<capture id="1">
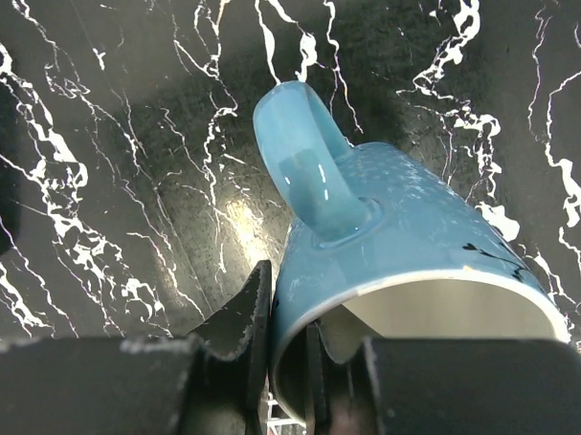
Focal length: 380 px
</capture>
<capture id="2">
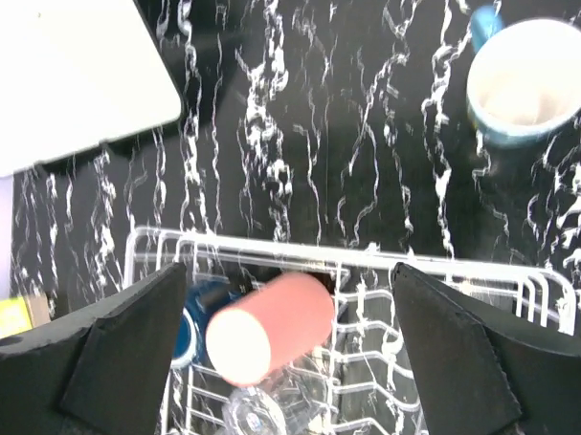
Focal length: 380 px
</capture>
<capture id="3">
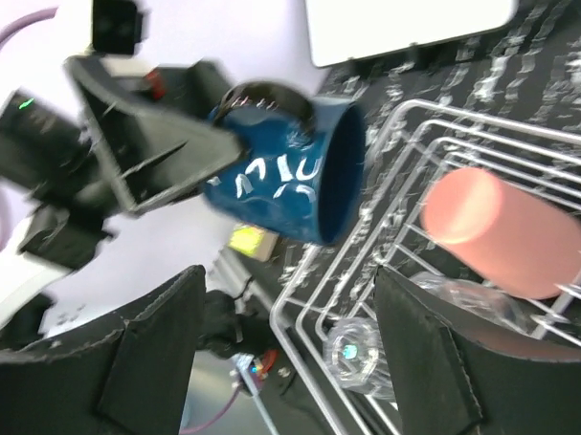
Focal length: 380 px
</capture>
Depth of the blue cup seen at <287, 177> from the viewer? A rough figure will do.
0.19 m
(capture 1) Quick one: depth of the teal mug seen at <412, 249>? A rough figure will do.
0.09 m
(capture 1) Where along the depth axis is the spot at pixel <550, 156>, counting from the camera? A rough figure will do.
0.26 m
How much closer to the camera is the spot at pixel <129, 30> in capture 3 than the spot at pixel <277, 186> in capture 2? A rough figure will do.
0.19 m
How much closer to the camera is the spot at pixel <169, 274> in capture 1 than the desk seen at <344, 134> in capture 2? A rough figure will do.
0.10 m
